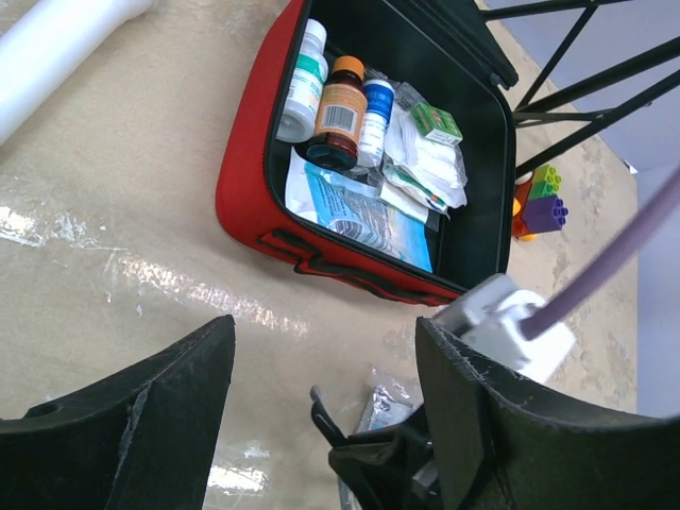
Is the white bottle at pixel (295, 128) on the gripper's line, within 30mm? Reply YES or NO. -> NO
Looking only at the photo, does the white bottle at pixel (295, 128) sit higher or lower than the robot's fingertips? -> higher
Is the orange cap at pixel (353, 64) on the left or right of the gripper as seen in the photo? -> right
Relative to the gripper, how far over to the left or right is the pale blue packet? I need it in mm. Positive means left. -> -5
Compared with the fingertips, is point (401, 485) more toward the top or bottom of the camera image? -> bottom
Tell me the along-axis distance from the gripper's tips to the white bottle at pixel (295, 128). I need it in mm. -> 217
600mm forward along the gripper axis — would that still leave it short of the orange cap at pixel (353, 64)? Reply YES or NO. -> NO
